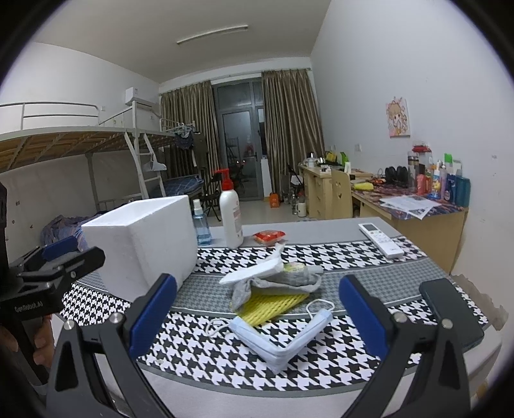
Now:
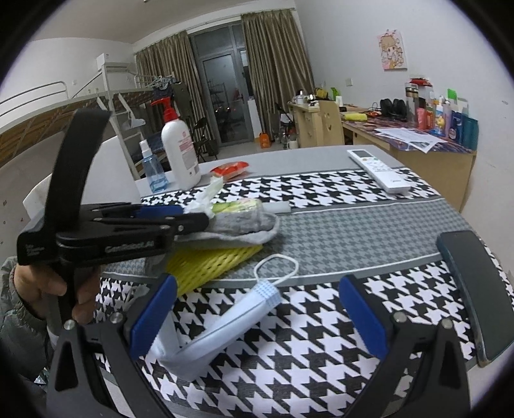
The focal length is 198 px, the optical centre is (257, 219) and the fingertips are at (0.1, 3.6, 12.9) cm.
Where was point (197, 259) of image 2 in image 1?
[269, 301]
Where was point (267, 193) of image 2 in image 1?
[303, 258]
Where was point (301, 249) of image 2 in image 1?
[333, 296]
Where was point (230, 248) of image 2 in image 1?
[292, 294]
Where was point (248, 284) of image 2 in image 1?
[303, 316]
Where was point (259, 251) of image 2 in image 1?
[307, 297]
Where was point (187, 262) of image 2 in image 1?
[262, 303]
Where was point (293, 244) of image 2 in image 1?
[327, 293]
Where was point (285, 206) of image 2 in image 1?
[319, 269]
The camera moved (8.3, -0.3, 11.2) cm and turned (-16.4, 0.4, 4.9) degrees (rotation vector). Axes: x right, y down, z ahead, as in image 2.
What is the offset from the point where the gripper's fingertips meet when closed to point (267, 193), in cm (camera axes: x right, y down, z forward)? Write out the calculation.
In image 1: (303, 258)
Lens distortion: small
Without the rotation = (303, 258) rotated by (16.4, -0.4, -4.9) degrees = (302, 197)
Shift in x = 302 - 267 = 35 px
Pixels from centre = 302 - 257 = 45 px
Depth = (focal length * move right - pixels from centre * move ahead) / shift = (198 * 8.3 - 45 * 11.2) / 35 = (1643.4 - 504) / 35 = 1139.4 / 35 = 32.6 cm
Right of the camera = (x - centre x) * depth / focal length = (267 - 257) * 32.6 / 198 = 1.6 cm
Down from the camera = (y - centre y) * depth / focal length = (193 - 219) * 32.6 / 198 = -4.3 cm
Offset = (right, down, depth) - fingertips = (1.6, -4.3, 32.6) - (0.1, 3.6, 12.9) = (1.5, -7.9, 19.7) cm
Between the fingers? no
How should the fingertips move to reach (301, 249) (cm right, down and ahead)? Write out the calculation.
In image 1: (333, 296)
Lens distortion: too large to triangulate
Estimated depth ≈ 20.3 cm
Right of the camera ≈ 4.6 cm
Down from the camera ≈ 3.2 cm
Offset = (right, down, depth) - fingertips = (4.6, 3.2, 20.3) - (0.1, 3.6, 12.9) = (4.5, -0.4, 7.4) cm
Between the fingers? no
